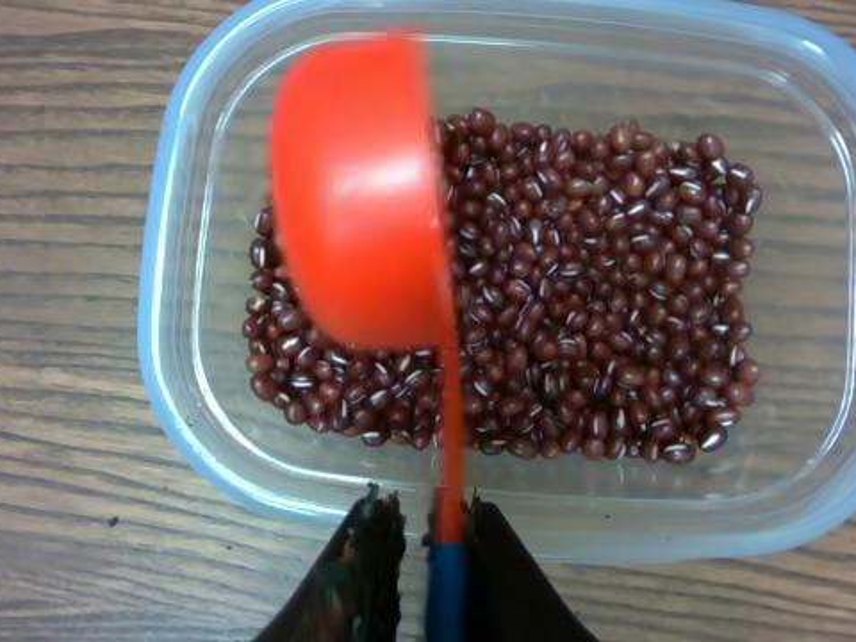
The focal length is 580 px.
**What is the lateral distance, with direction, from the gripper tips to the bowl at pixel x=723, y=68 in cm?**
9.6 to the right

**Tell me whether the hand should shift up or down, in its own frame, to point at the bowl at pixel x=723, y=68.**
up

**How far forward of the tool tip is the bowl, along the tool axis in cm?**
14.2

